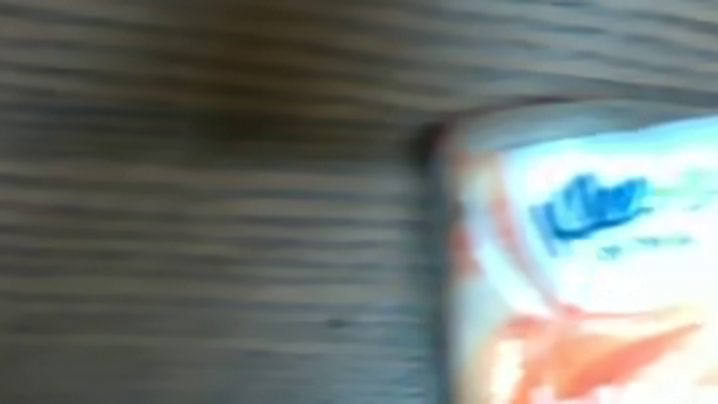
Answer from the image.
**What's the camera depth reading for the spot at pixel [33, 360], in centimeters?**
Approx. 14.7 centimeters.

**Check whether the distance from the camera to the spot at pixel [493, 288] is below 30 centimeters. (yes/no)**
Yes.

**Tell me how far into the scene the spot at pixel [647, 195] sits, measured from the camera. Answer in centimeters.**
Approx. 12.2 centimeters.

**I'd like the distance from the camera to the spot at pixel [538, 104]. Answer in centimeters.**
Approx. 13.3 centimeters.

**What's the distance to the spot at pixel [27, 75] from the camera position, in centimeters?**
Approx. 13.5 centimeters.

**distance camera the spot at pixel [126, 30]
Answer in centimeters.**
Approx. 13.3 centimeters.

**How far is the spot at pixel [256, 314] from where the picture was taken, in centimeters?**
Approx. 14.4 centimeters.

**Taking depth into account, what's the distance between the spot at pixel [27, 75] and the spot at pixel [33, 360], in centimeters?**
Approx. 4.5 centimeters.

